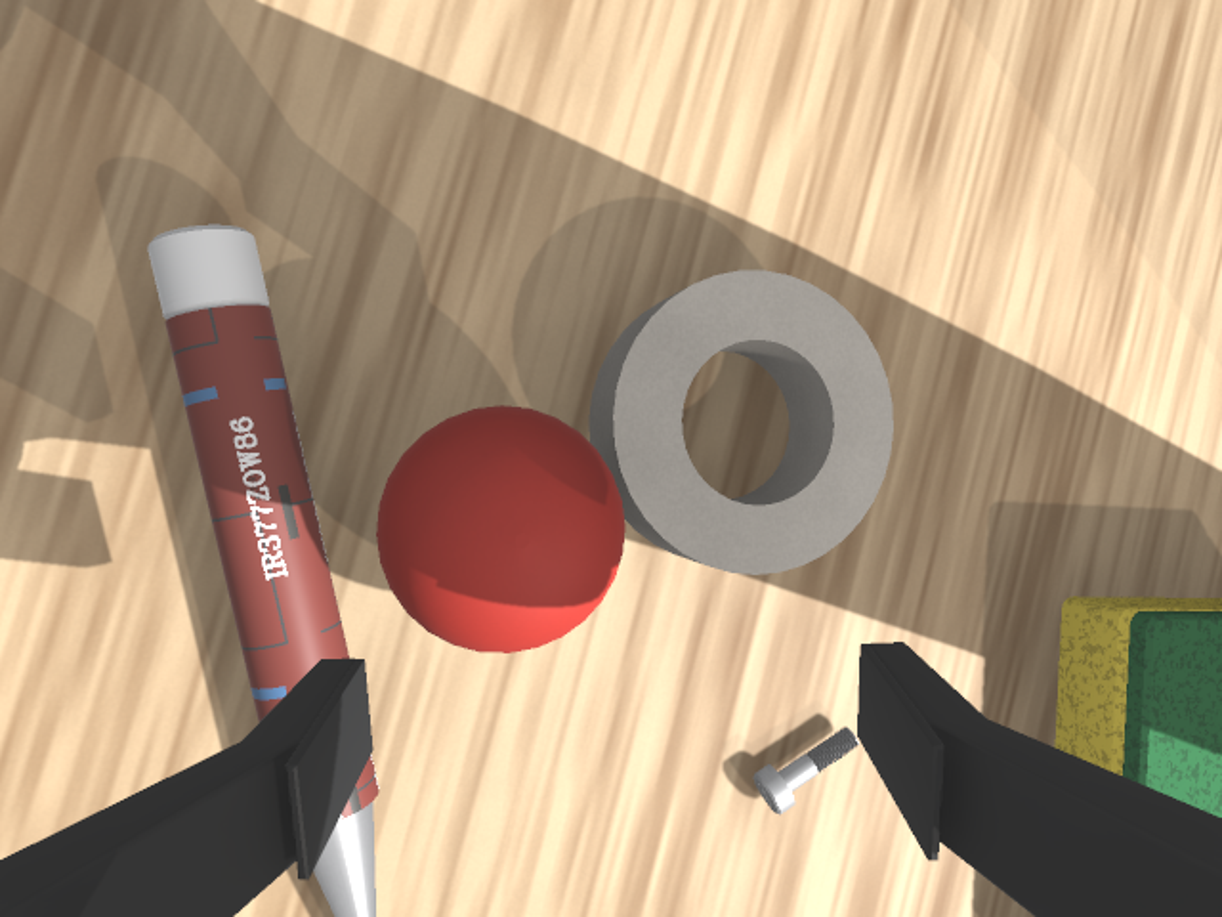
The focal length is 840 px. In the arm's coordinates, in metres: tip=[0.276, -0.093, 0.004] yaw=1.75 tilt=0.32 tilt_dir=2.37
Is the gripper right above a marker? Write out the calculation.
Marker: pixel (260, 499)
Going straight down, the gripper lands at: (535, 613)
Offset right in the image ≈ -0.049 m
Offset up in the image ≈ 0.026 m
Image right, in the arm's axes = (cos(yaw), sin(yaw)) = (cos(1.75), sin(1.75)) = (-0.178, 0.984)
Image up, in the arm's axes = (-sin(yaw), cos(yaw)) = (-0.984, -0.178)
Move = offset right * image right + offset up * image up = -0.049 * (-0.178, 0.984) + 0.026 * (-0.984, -0.178) = (-0.017, -0.053) m
New position = tip + move = (0.276, -0.093) + (-0.017, -0.053) = (0.259, -0.146) m
Distance to move = sqrt((-0.017)^2 + (-0.053)^2) = 0.056 m
Lined up (within 0.02 m)? 0.056 >= 0.02, so no
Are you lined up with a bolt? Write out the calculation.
Bolt: pixel (802, 770)
Going straight down, the gripper lands at: (535, 613)
Offset right in the image ≈ 0.055 m
Offset up in the image ≈ -0.037 m
Image right, in the arm's axes = (cos(yaw), sin(yaw)) = (cos(1.75), sin(1.75)) = (-0.178, 0.984)
Image up, in the arm's axes = (-sin(yaw), cos(yaw)) = (-0.984, -0.178)
Move = offset right * image right + offset up * image up = 0.055 * (-0.178, 0.984) + (-0.037) * (-0.984, -0.178) = (0.027, 0.061) m
New position = tip + move = (0.276, -0.093) + (0.027, 0.061) = (0.303, -0.032) m
Distance to move = sqrt(0.027^2 + 0.061^2) = 0.067 m
Lined up (within 0.02 m)? 0.067 >= 0.02, so no
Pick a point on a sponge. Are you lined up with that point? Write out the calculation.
Sponge: pixel (1144, 692)
Going straight down, the gripper lands at: (535, 613)
Offset right in the image ≈ 0.126 m
Offset up in the image ≈ -0.023 m
Image right, in the arm's axes = (cos(yaw), sin(yaw)) = (cos(1.75), sin(1.75)) = (-0.178, 0.984)
Image up, in the arm's axes = (-sin(yaw), cos(yaw)) = (-0.984, -0.178)
Move = offset right * image right + offset up * image up = 0.126 * (-0.178, 0.984) + (-0.023) * (-0.984, -0.178) = (0.000, 0.128) m
New position = tip + move = (0.276, -0.093) + (0.000, 0.128) = (0.276, 0.035) m
Distance to move = sqrt(0.000^2 + 0.128^2) = 0.128 m
Lined up (within 0.02 m)? 0.128 >= 0.02, so no
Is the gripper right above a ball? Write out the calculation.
Ball: pixel (501, 530)
Going straight down, the gripper lands at: (535, 613)
Offset right in the image ≈ -0.012 m
Offset up in the image ≈ 0.022 m
Image right, in the arm's axes = (cos(yaw), sin(yaw)) = (cos(1.75), sin(1.75)) = (-0.178, 0.984)
Image up, in the arm's axes = (-sin(yaw), cos(yaw)) = (-0.984, -0.178)
Move = offset right * image right + offset up * image up = -0.012 * (-0.178, 0.984) + 0.022 * (-0.984, -0.178) = (-0.020, -0.016) m
New position = tip + move = (0.276, -0.093) + (-0.020, -0.016) = (0.256, -0.109) m
Distance to move = sqrt((-0.020)^2 + (-0.016)^2) = 0.026 m
Lined up (within 0.02 m)? 0.026 >= 0.02, so no
